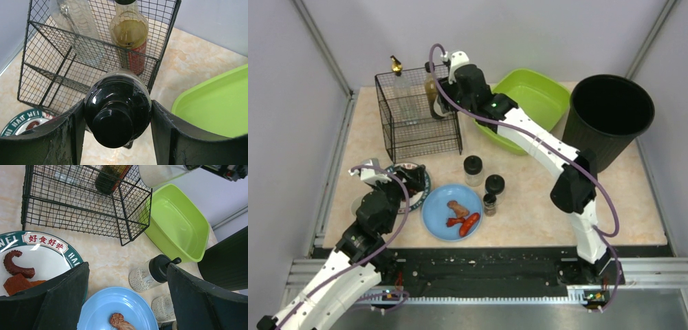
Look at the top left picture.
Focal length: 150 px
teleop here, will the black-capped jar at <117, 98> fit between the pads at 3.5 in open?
Yes
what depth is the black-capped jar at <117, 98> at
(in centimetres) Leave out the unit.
11.6
